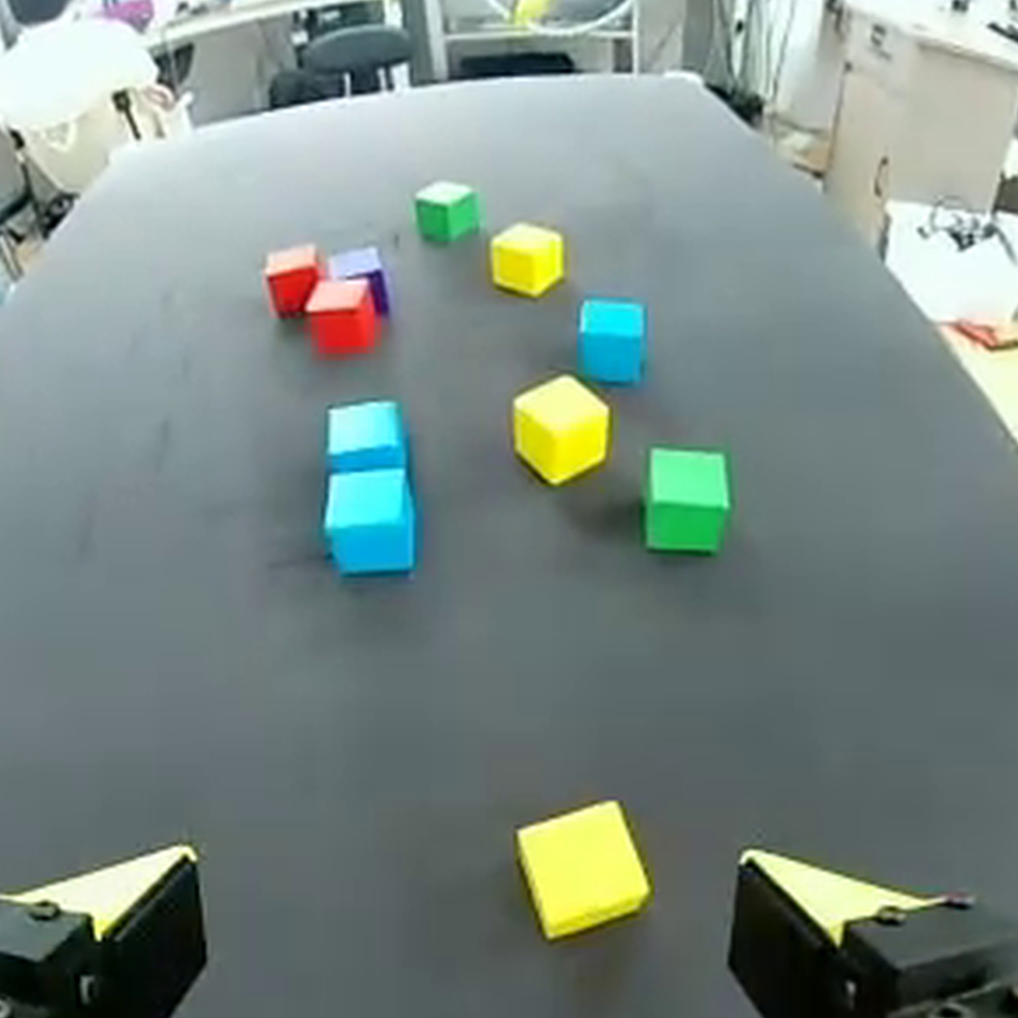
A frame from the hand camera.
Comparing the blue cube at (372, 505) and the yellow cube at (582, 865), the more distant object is the blue cube.
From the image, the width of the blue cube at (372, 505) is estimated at 34mm.
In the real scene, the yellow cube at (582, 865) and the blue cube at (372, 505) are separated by 156mm, point to point.
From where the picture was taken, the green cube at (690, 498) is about 272mm away.
